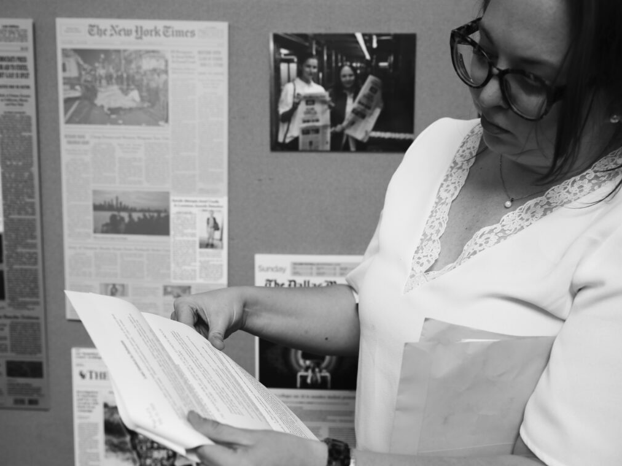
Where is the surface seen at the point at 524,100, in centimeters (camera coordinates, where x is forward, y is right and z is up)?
(46, 17, 11)

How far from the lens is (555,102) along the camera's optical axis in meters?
0.45

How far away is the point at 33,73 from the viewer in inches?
35.9

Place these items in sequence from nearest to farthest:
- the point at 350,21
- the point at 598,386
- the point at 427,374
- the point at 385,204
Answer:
the point at 598,386, the point at 427,374, the point at 385,204, the point at 350,21

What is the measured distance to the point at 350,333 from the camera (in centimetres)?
72

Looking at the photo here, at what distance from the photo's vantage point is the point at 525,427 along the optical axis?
474mm

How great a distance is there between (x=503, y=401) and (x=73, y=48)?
80cm

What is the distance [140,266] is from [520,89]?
694 millimetres

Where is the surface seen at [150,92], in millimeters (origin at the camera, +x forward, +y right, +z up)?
(911, -254, 223)

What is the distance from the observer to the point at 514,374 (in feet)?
1.64

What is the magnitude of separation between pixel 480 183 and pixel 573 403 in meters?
0.25

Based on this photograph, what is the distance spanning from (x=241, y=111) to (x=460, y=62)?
451 mm

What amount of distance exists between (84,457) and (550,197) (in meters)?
0.91

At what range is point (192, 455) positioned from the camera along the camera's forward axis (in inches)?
15.3

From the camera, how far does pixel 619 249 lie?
43 centimetres

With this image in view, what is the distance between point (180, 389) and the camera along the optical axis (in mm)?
423

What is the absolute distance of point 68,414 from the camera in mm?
1023

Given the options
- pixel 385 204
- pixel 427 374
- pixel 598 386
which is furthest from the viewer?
pixel 385 204

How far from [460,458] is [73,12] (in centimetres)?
84

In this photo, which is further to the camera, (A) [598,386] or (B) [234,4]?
(B) [234,4]

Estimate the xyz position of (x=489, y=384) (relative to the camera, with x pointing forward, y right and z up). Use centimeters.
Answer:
(51, 16, -13)

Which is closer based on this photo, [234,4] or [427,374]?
[427,374]

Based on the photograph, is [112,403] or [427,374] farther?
[112,403]
